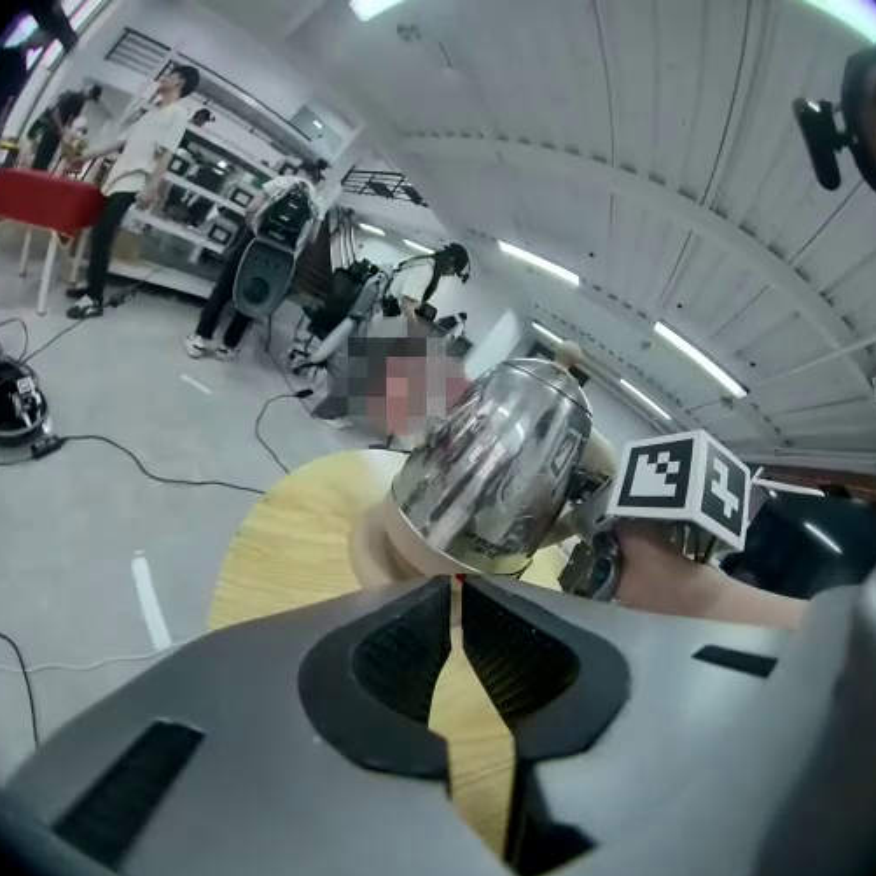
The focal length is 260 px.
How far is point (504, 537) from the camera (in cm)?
19.6
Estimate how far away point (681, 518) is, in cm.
12.8
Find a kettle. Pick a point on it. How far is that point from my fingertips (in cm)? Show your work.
Where the fingertips would meet: at (473, 565), depth ≈ 11.0 cm
Kettle: at (485, 490), depth ≈ 19.0 cm
Forward = object depth - fingertip depth = 19.0 - 11.0 = 8.0 cm
Right of the fingertips ≈ 1.4 cm
Down from the fingertips ≈ -1.9 cm
Total distance = √(forward² + right² + down²) = √(8.0² + 1.4² + (-1.9)²) = 8.3 cm
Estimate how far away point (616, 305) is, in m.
3.115
